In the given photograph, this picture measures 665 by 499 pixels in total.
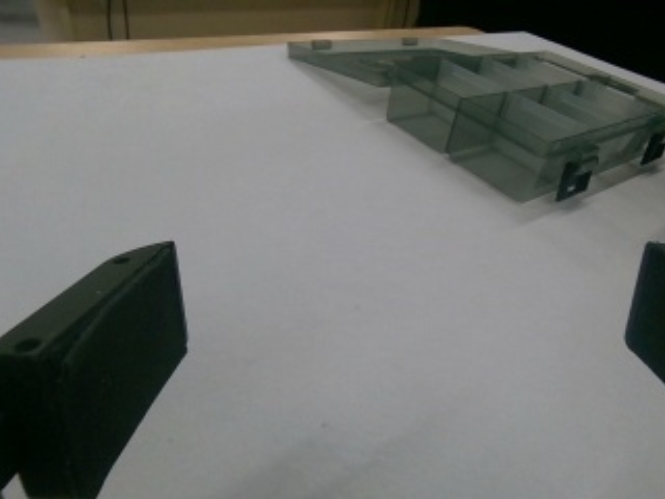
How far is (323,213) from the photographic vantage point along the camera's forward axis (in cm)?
23.3

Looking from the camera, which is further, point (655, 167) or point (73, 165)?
point (655, 167)

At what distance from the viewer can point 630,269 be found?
227 mm

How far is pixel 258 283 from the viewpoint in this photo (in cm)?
18.8

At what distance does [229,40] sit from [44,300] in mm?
411

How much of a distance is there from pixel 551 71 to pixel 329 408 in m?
0.346

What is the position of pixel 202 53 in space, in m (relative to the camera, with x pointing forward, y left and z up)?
(0.399, 0.113, 0.171)

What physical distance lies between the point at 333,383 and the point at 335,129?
0.662 ft

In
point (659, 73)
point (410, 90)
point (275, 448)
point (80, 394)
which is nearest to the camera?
point (80, 394)

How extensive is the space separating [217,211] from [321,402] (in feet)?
0.375

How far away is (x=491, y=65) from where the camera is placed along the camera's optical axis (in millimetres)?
353

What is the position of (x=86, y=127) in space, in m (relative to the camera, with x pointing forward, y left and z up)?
(0.270, 0.143, 0.071)

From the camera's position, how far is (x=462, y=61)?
34.6 cm

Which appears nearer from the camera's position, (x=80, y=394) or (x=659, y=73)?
(x=80, y=394)

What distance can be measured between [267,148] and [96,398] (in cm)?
22.6

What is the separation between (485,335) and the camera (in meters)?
0.180

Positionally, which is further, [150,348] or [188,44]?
[188,44]

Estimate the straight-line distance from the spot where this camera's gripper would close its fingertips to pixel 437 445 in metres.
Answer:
0.070

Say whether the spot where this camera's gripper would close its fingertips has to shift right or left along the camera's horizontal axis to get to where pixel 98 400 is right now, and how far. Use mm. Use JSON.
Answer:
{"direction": "left", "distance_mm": 50}

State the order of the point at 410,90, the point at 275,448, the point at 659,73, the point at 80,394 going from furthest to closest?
the point at 659,73, the point at 410,90, the point at 275,448, the point at 80,394

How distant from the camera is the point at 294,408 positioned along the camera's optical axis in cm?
14.6

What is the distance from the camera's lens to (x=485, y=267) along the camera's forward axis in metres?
0.213

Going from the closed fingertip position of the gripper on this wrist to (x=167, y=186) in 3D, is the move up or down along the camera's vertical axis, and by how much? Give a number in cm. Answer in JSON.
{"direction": "up", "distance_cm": 3.4}

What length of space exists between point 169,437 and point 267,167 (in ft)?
0.537

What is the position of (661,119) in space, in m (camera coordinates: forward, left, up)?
(0.308, -0.236, 0.093)

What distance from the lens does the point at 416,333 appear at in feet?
0.578

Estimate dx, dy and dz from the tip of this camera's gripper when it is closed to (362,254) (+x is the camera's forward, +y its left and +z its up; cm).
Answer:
(9.9, 0.2, 0.0)
